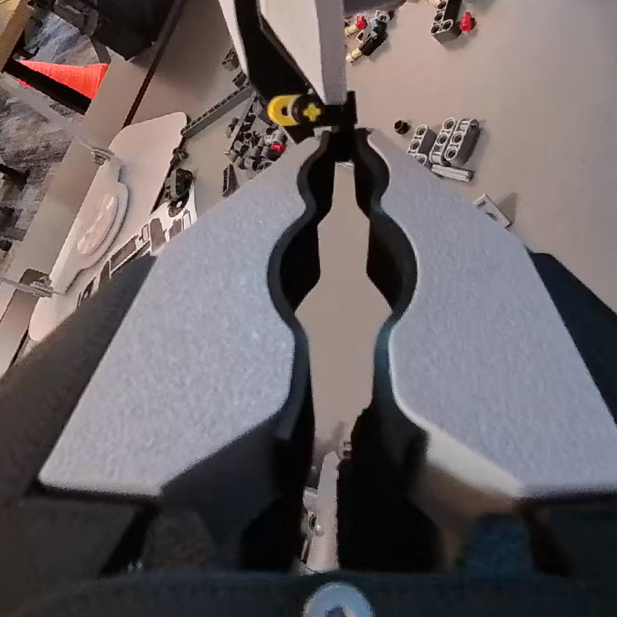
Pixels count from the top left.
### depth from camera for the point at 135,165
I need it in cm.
57.1

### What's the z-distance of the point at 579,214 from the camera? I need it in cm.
22.6

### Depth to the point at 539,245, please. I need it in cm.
23.6

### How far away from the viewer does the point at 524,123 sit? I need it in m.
0.256

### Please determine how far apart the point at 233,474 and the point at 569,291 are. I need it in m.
0.052

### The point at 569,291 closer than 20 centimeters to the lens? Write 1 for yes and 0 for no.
1

